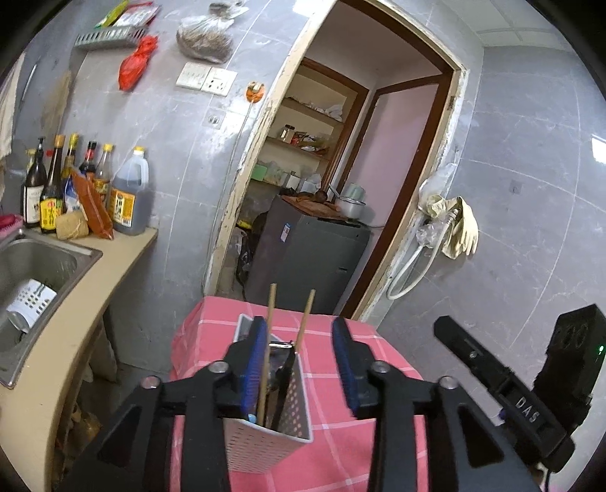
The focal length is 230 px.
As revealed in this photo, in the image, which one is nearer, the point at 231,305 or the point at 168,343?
the point at 231,305

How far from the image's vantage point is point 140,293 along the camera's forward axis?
28.71 inches

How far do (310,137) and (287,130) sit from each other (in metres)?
0.232

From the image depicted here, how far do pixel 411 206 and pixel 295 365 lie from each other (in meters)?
0.926

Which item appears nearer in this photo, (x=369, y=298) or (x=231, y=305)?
(x=231, y=305)

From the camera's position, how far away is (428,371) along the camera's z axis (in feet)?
2.604

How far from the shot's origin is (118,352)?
2.617 ft

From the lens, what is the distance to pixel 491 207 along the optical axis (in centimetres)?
67.0

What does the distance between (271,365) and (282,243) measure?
109.0 centimetres

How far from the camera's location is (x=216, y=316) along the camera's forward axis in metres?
0.439

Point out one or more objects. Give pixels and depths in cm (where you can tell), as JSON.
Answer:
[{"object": "white perforated utensil holder", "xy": [265, 435], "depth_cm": 13.7}, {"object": "pink checked tablecloth", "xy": [391, 354], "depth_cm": 51.6}, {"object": "steel sink", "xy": [46, 261]}, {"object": "grey fridge", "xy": [303, 261], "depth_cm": 130.0}]

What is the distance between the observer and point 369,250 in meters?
1.380

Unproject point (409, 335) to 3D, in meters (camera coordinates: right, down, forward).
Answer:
(0.502, 0.326, 0.942)

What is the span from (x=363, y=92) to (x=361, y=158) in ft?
2.397

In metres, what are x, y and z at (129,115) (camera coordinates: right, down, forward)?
(-0.525, -0.456, 0.463)

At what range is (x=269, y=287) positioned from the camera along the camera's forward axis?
1.374 metres

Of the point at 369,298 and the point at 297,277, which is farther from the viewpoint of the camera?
the point at 297,277

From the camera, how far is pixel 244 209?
1.964 meters
